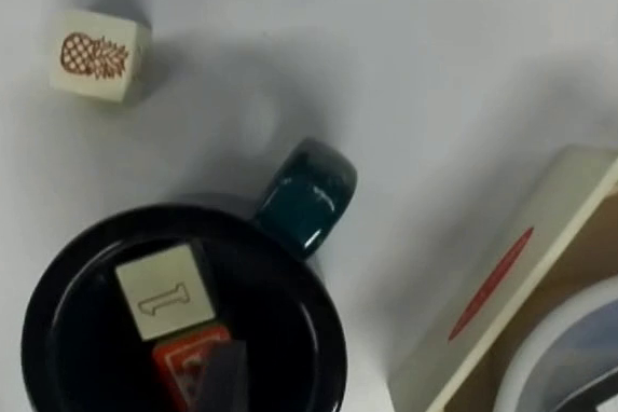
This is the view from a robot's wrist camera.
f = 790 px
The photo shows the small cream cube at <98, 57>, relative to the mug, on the left.
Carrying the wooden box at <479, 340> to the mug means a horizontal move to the left in the frame.
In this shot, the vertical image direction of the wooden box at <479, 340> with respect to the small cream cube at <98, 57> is down.
